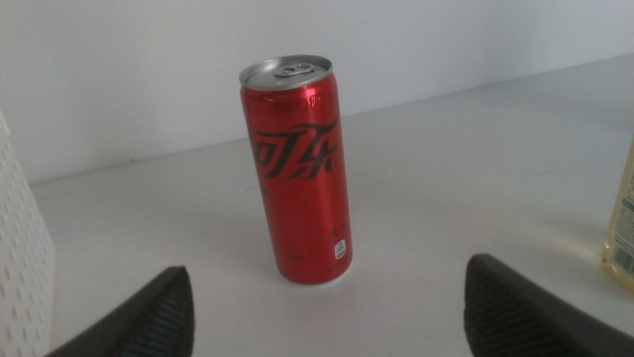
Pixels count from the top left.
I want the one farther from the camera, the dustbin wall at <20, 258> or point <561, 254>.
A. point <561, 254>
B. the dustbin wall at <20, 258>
A
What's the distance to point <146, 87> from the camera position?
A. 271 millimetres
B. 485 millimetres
B
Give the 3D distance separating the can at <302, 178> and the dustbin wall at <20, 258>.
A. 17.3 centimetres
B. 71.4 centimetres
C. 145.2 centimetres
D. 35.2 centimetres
A
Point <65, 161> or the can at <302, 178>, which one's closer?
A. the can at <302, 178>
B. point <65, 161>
A
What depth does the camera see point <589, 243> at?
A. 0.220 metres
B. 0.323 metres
B
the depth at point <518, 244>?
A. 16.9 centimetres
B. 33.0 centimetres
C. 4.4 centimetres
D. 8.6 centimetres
B
